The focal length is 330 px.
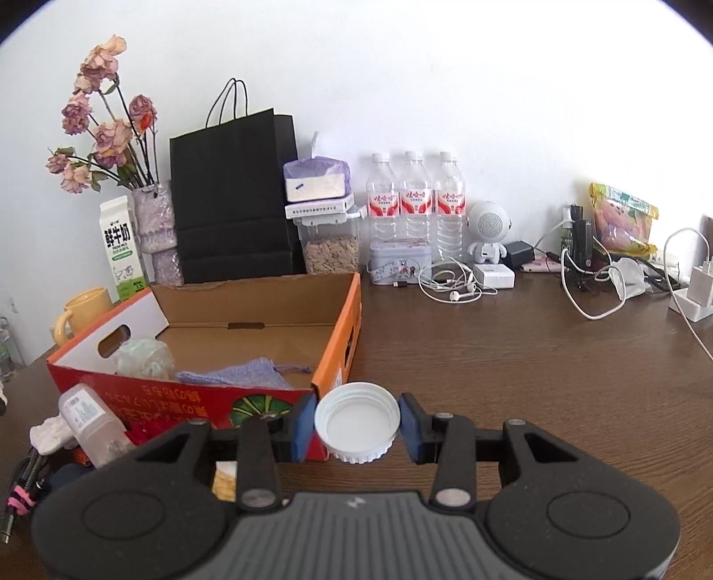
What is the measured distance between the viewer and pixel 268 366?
330 millimetres

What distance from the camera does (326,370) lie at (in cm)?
21.7

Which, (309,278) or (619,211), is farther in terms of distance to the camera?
(619,211)

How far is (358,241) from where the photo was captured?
1.892 ft

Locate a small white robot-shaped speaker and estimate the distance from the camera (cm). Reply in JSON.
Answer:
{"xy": [489, 233], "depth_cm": 56.5}

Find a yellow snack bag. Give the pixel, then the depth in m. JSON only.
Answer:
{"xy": [623, 219], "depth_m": 0.518}

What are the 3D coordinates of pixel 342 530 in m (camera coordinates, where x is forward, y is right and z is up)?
(0.048, -0.003, -0.035)

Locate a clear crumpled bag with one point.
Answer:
(145, 354)

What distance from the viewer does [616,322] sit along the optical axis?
375mm

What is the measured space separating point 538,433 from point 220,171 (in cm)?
62.8

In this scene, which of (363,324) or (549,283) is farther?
(549,283)

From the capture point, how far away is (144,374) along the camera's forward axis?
281mm

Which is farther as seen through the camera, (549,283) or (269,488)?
(549,283)

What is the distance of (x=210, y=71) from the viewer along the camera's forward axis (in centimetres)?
52.3

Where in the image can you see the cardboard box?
[339,349]

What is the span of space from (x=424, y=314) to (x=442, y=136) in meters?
0.370

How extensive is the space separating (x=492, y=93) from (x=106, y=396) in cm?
75.8

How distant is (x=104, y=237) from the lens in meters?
0.534

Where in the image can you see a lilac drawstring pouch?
[242,378]

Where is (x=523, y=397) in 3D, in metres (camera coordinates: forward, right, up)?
(0.272, 0.152, -0.069)

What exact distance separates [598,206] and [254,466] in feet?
2.451

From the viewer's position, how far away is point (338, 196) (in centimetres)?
51.2
